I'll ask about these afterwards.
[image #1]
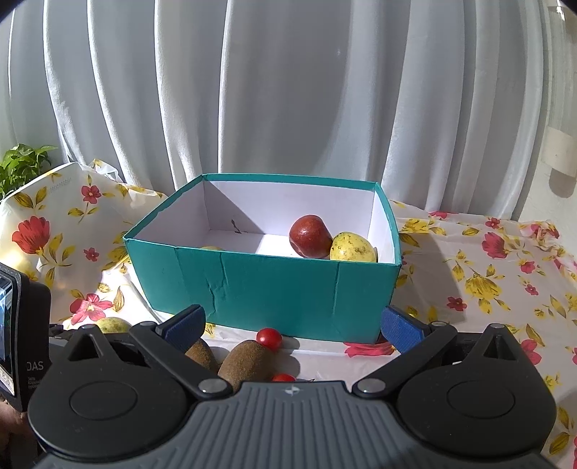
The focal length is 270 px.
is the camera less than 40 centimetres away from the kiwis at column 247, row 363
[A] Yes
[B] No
A
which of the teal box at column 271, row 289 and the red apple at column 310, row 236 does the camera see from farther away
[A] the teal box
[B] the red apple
B
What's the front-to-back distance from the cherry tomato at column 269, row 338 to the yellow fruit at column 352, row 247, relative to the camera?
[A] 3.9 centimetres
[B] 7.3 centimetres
B
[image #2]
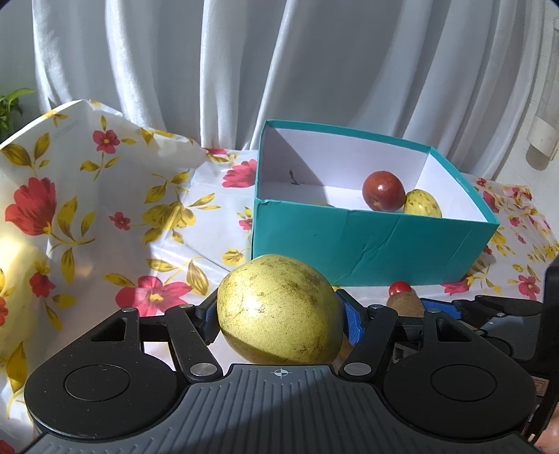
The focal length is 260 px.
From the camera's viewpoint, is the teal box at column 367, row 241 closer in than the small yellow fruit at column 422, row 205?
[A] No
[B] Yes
B
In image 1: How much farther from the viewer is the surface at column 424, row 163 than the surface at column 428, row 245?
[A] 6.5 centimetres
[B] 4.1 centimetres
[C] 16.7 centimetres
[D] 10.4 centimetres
A
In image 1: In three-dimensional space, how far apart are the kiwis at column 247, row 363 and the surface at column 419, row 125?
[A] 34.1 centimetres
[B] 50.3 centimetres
B
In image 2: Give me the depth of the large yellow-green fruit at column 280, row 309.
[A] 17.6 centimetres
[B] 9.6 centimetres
B
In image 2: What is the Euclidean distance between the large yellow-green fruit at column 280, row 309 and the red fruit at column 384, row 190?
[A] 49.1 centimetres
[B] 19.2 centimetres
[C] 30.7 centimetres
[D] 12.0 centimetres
C
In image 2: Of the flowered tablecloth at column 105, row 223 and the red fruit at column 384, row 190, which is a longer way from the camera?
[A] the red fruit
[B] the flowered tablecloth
A
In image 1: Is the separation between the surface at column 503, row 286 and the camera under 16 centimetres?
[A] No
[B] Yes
A
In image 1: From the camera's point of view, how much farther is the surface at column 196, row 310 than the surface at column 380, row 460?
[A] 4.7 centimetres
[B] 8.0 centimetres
B
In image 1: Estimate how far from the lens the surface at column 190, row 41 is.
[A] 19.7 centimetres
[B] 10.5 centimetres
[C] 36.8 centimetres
C
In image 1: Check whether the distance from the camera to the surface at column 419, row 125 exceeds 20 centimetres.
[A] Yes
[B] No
A
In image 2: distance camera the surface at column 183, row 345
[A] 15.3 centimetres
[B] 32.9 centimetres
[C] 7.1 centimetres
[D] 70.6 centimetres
C
